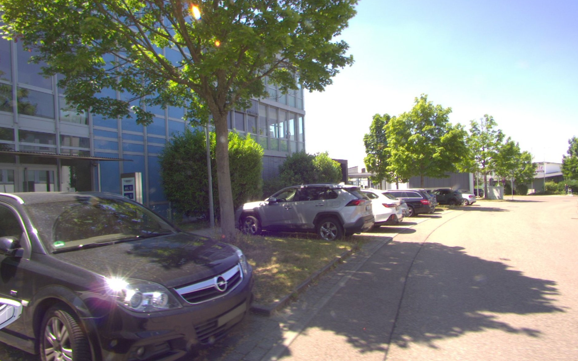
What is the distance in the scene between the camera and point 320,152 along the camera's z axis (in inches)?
832

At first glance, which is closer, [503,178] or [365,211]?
[365,211]

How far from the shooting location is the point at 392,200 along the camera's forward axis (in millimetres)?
10469

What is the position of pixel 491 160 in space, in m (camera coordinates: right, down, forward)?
(22.51, -2.16, 33.63)

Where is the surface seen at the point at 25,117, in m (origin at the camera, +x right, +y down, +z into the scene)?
(-8.86, -2.02, 10.25)

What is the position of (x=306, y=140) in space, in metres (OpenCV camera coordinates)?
(1.48, -3.27, 25.86)

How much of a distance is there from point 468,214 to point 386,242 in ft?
45.2

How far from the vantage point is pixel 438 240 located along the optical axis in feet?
30.1

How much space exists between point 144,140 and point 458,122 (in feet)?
67.0

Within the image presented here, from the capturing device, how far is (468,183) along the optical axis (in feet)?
155

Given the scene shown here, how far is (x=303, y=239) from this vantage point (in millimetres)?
9284

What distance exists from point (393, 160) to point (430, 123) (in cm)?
374

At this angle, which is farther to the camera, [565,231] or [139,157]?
[139,157]

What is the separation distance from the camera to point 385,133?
95.3 feet

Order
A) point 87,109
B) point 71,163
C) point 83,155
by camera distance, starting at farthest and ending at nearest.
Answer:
point 71,163, point 83,155, point 87,109

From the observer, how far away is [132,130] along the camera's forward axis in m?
13.8

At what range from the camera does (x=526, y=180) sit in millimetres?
51580

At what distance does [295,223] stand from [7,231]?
260 inches

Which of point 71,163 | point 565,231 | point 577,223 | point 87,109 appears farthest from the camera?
point 577,223

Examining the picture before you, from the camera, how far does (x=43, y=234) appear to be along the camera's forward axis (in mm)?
2708

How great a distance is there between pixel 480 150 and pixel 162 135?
126 feet

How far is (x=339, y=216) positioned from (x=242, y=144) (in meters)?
6.55

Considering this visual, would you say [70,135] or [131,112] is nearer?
[131,112]
